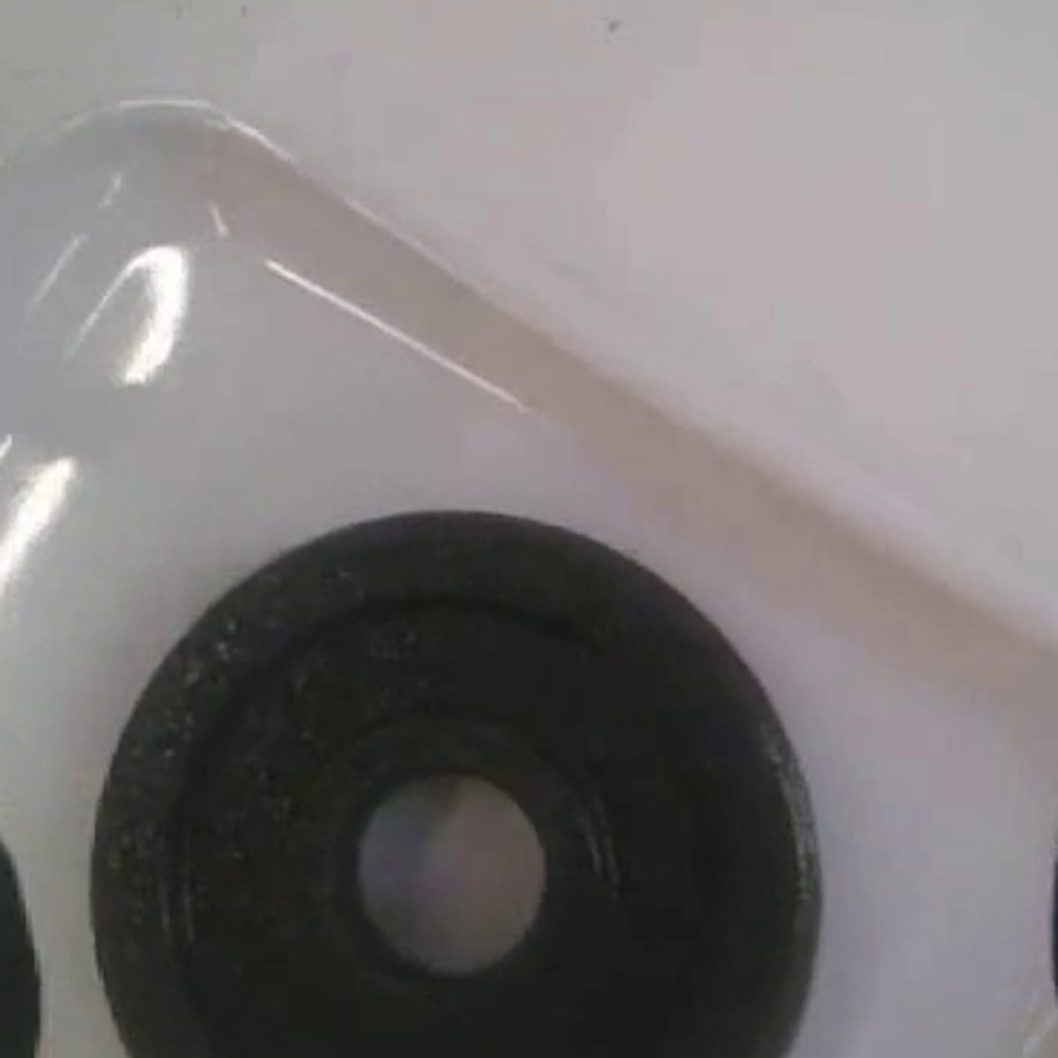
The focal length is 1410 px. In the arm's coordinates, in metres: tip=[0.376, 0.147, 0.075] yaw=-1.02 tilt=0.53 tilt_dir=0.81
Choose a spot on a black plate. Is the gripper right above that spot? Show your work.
Black plate: pixel (659, 953)
Spot straight below the gripper: (569, 926)
Error right in the image ≈ 0.011 m
Error up in the image ≈ -0.002 m
Image right, in the arm's axes = (cos(yaw), sin(yaw)) = (cos(-1.02), sin(-1.02)) = (0.523, -0.852)
Image up, in the arm's axes = (-sin(yaw), cos(yaw)) = (0.852, 0.523)
Move = error right · image right + error up · image up = 0.011 · (0.523, -0.852) + (-0.002) · (0.852, 0.523) = (0.004, -0.010) m
Goal = tip + move = (0.376, 0.147) + (0.004, -0.010) = (0.380, 0.137) m
Length of the move = √(0.004² + (-0.010)²) = 0.011 m
Lined up (within 0.02 m)? 0.011 < 0.02, so yes
